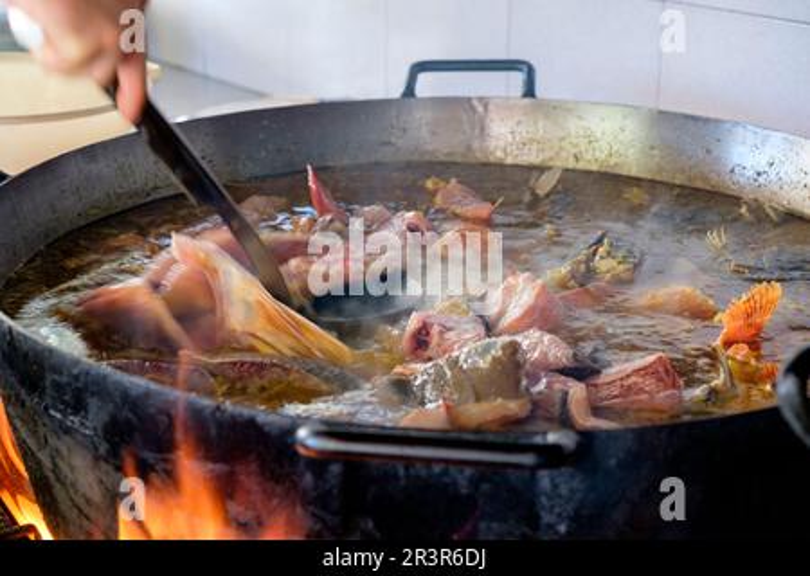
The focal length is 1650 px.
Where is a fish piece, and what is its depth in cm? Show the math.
Location: (254, 308)
Edges: (171, 243), (344, 364)
Size in the image = sqrt((344 - 171)^2 + (364 - 243)^2) = 211 px
True size ≈ 16.3 cm
Depth = focal length * true size / size in the image = 1650 * 16.3 / 211 = 127.5 cm
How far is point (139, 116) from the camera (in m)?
1.259
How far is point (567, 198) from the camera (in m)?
1.593
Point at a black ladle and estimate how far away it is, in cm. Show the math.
Location: (225, 206)
Edges: (9, 11), (362, 324)
Size in the image = sqrt((362 - 9)^2 + (324 - 11)^2) = 472 px
True size ≈ 37.6 cm
Depth = focal length * true size / size in the image = 1650 * 37.6 / 472 = 131.4 cm
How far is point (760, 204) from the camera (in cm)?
156.5
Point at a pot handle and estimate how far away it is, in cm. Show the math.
Location: (436, 445)
Edges: (296, 441), (573, 452)
Size in the image = sqrt((573 - 296)^2 + (452 - 441)^2) = 277 px
True size ≈ 16.4 cm
Depth = focal length * true size / size in the image = 1650 * 16.4 / 277 = 97.7 cm
